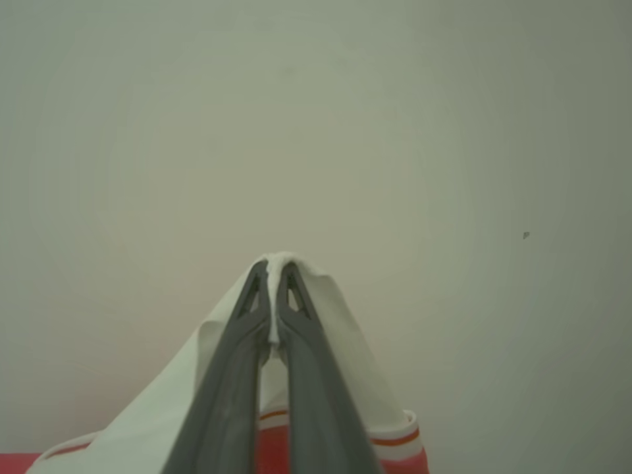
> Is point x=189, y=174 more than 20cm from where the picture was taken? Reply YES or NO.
YES
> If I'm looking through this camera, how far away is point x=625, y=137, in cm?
roughly 29.4cm
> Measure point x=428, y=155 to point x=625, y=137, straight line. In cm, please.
roughly 17.5cm
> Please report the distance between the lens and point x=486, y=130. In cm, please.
roughly 28.9cm
